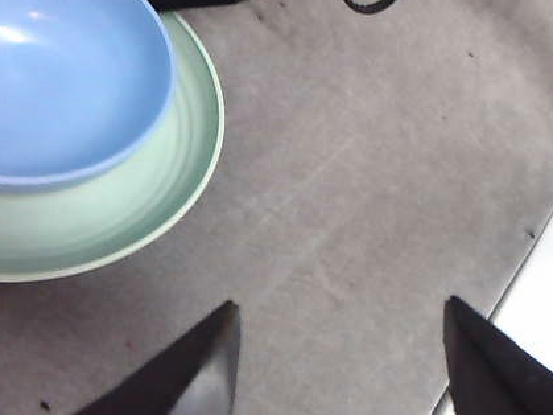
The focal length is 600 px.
* **range to the blue bowl seen at (24, 54):** 31.2 centimetres
* **Up/down to aim the gripper at the blue bowl seen at (24, 54) (camera frame):** up
* **L/R of the blue bowl seen at (24, 54) w.r.t. gripper:** left
